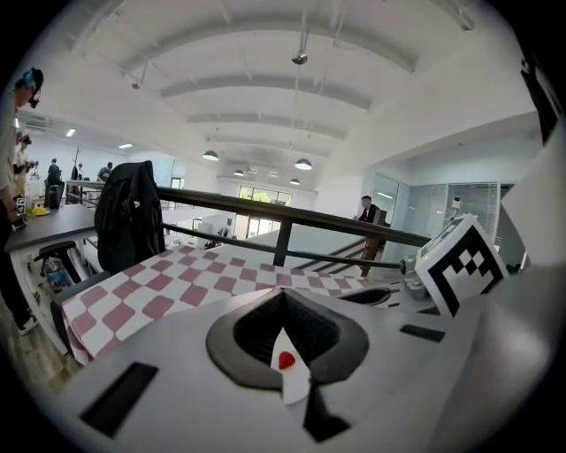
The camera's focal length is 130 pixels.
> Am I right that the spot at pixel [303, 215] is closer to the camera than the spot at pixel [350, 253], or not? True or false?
True.
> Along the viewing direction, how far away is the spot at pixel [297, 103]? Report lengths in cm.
The spot at pixel [297, 103] sits about 257.8 centimetres away.
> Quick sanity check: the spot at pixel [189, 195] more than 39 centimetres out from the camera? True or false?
True.
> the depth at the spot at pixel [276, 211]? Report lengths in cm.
62.8 centimetres, roughly.
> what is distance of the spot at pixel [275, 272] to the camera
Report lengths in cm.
The depth is 55.9 centimetres.
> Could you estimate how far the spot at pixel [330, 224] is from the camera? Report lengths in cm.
About 64.1 centimetres.
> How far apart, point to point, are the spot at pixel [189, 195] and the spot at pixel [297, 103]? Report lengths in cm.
Best guess: 357.4 centimetres.
